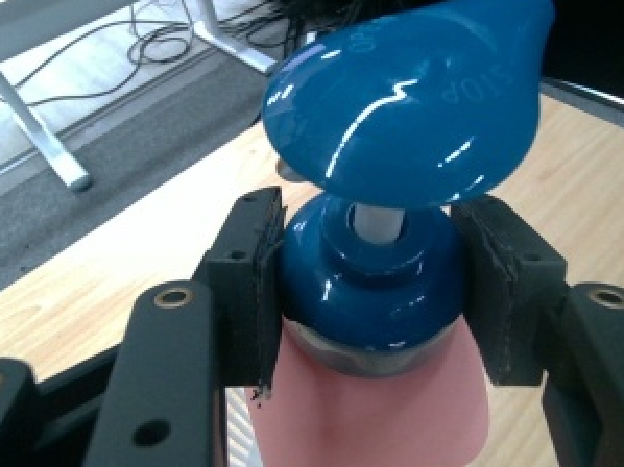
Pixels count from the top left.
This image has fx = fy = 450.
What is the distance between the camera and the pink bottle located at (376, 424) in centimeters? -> I'd estimate 10.3 centimetres.
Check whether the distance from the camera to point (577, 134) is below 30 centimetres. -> no
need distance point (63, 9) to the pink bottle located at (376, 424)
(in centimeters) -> Estimated: 173.9 centimetres.
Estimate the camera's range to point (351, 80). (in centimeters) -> 6.5 centimetres or so.
